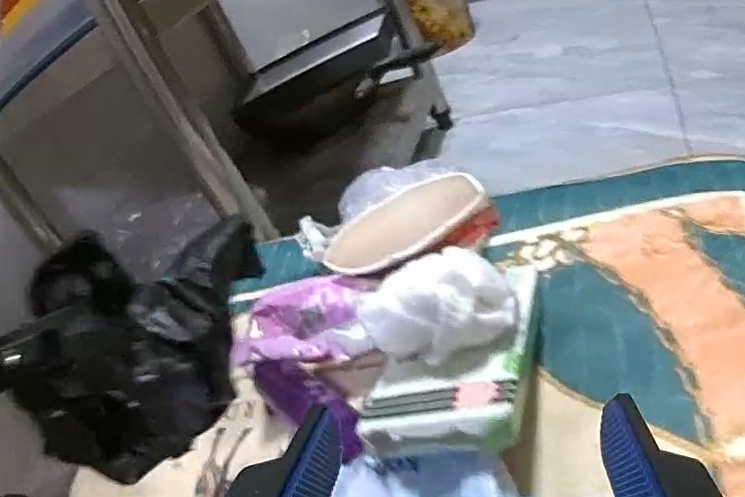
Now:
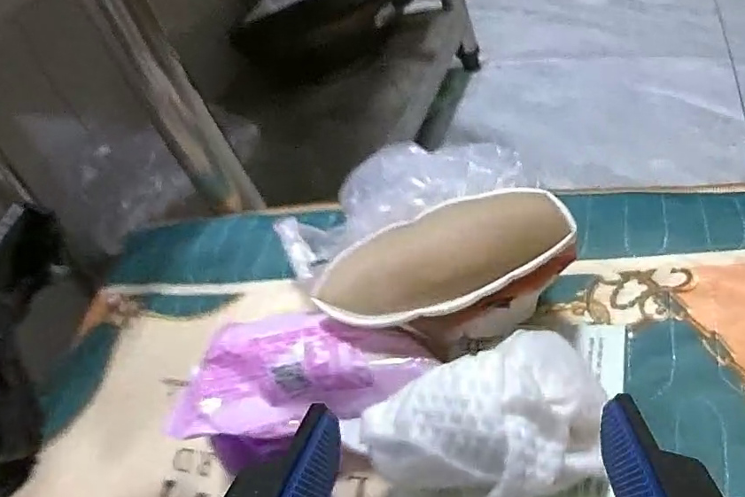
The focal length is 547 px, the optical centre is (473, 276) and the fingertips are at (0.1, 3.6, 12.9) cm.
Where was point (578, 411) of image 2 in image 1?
[482, 284]
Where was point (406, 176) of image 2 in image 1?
[381, 185]
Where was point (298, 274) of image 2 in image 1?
[314, 254]
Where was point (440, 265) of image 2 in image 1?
[403, 228]
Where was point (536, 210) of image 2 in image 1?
[457, 185]
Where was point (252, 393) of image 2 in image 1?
[286, 332]
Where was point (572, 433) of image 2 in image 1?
[480, 300]
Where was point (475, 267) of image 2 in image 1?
[425, 225]
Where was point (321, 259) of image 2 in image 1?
[328, 239]
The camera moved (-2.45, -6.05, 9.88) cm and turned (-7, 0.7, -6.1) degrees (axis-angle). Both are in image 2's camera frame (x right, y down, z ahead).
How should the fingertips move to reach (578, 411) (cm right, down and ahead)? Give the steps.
In image 1: (482, 284)
Lens distortion: small
Corrected for the turn = (482, 284) rotated by (7, -0.7, 6.1) degrees = (478, 218)
Disparity in y = 218 - 411 = -193 px
Pixels from centre = 218 - 276 = -58 px
Depth = (focal length · move down - pixels from centre · move ahead) / disparity = (547 · (-6.05) - (-58) · 9.88) / (-193) = (-3309.35 - (-573.04)) / (-193) = -2736.31 / (-193) = 14.2 cm
Right of the camera = (x - centre x) · depth / focal length = (578 - 473) · 14.2 / 547 = 2.7 cm
Down from the camera = (y - centre y) · depth / focal length = (411 - 276) · 14.2 / 547 = 3.5 cm
Offset = (right, down, depth) - fingertips = (2.7, 3.5, 14.2) - (0.1, 3.6, 12.9) = (2.6, -0.1, 1.3) cm
Between the fingers? maybe
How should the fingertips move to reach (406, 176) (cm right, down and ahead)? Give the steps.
In image 1: (381, 185)
Lens distortion: small
Corrected for the turn = (381, 185) rotated by (7, -0.7, 6.1) degrees = (385, 104)
Disparity in y = 104 - 176 = -72 px
Pixels from centre = 104 - 276 = -172 px
Depth = (focal length · move down - pixels from centre · move ahead) / disparity = (547 · (-6.05) - (-172) · 9.88) / (-72) = (-3309.35 - (-1699.36)) / (-72) = -1609.99 / (-72) = 22.4 cm
Right of the camera = (x - centre x) · depth / focal length = (406 - 473) · 22.4 / 547 = -2.7 cm
Down from the camera = (y - centre y) · depth / focal length = (176 - 276) · 22.4 / 547 = -4.1 cm
Offset = (right, down, depth) - fingertips = (-2.7, -4.1, 22.4) - (0.1, 3.6, 12.9) = (-2.8, -7.7, 9.5) cm
Between the fingers? no
